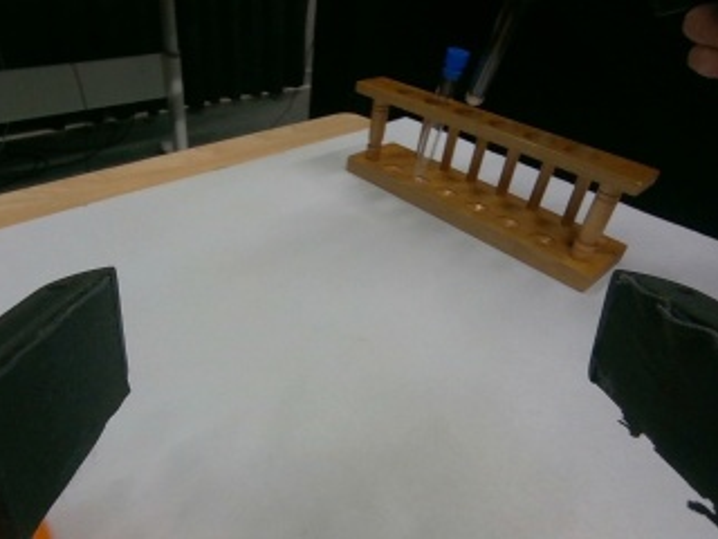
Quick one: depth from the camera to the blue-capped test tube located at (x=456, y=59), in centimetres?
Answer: About 37.2 centimetres from the camera.
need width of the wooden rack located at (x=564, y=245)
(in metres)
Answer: About 0.089 metres across.
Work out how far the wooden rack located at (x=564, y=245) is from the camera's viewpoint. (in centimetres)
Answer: Roughly 36.7 centimetres from the viewpoint.
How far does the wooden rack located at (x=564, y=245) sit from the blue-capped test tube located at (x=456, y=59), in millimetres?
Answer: I get 164 millimetres.
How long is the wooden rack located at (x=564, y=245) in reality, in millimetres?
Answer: Roughly 214 millimetres.
